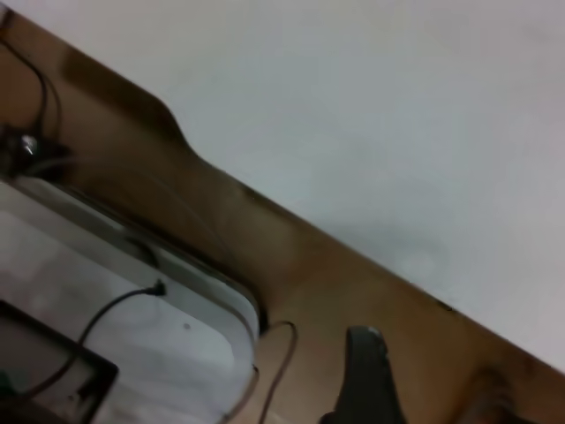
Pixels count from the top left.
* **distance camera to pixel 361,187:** 45 cm
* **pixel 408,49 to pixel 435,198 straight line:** 12 cm
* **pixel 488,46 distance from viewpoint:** 44 cm
